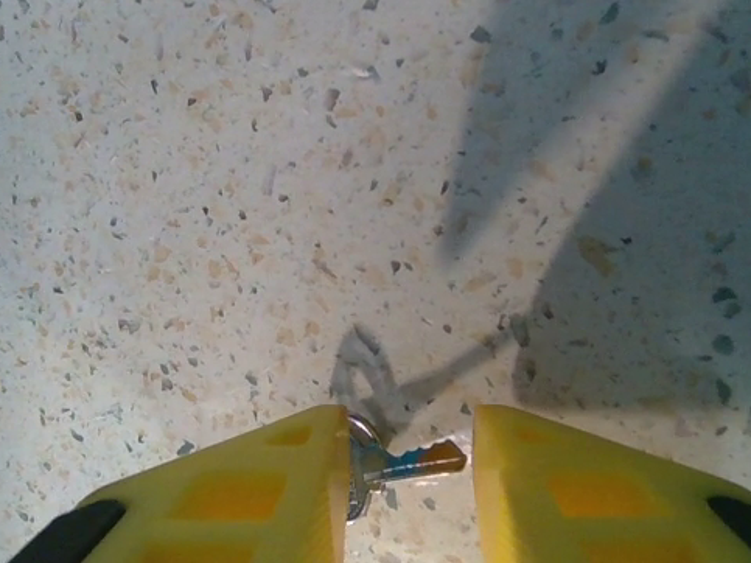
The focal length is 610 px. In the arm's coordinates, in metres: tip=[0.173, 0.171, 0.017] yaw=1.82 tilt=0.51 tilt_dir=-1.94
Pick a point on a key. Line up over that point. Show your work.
Key: pixel (425, 462)
Where the gripper would land: (433, 411)
Error right in the picture ≈ -0.001 m
Error up in the picture ≈ -0.010 m
Picture right, in the arm's axes = (cos(yaw), sin(yaw)) = (cos(1.82), sin(1.82)) = (-0.247, 0.969)
Picture up, in the arm's axes = (-sin(yaw), cos(yaw)) = (-0.969, -0.247)
Move = error right · picture right + error up · picture up = -0.001 · (-0.247, 0.969) + (-0.010) · (-0.969, -0.247) = (0.010, 0.002) m
Goal = tip + move = (0.173, 0.171) + (0.010, 0.002) = (0.183, 0.173) m
Distance to move = √(0.010² + 0.002²) = 0.010 m
Already lined up (within 0.02 m)? 0.010 < 0.02, so yes
